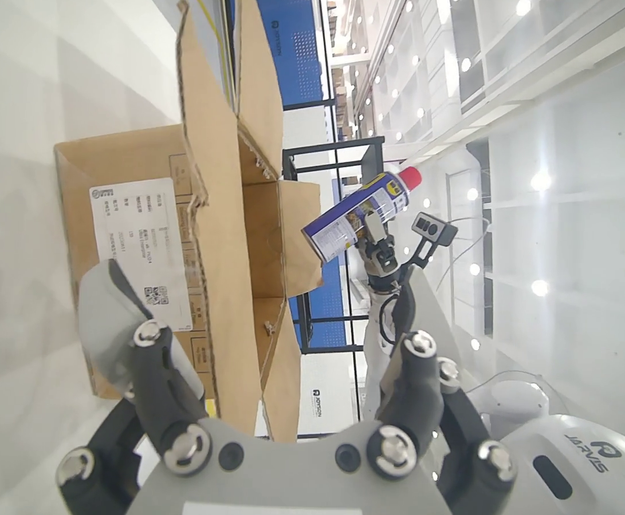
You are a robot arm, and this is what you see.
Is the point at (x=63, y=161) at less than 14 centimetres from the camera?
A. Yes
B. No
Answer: B
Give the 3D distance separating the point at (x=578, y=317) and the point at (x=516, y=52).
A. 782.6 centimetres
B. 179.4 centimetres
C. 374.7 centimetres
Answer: C
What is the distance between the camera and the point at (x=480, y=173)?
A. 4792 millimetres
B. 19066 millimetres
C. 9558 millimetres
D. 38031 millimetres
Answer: A
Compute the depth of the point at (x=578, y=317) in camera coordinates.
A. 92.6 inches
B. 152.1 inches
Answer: B
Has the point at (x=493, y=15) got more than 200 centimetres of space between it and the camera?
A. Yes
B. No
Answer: A
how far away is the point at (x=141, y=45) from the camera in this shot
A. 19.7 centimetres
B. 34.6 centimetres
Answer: B
